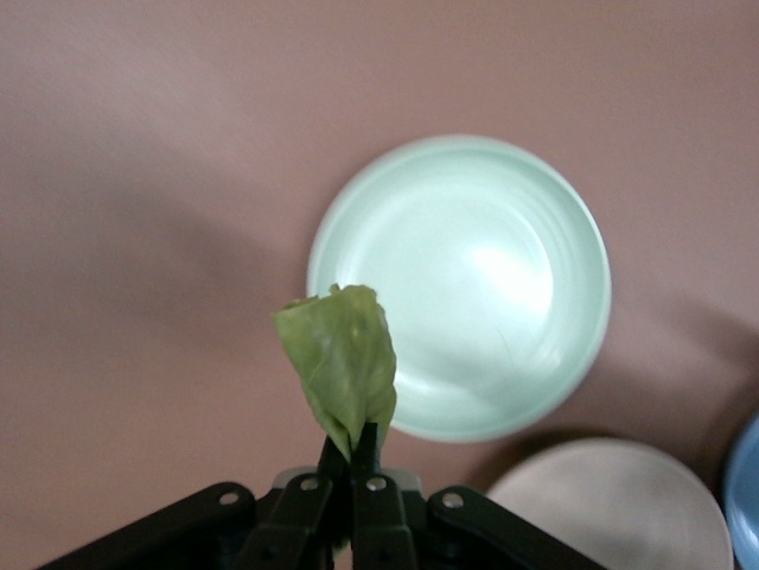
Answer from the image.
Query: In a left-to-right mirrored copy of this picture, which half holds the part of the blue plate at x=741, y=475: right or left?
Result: left
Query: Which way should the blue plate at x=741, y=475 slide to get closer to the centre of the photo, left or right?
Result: left
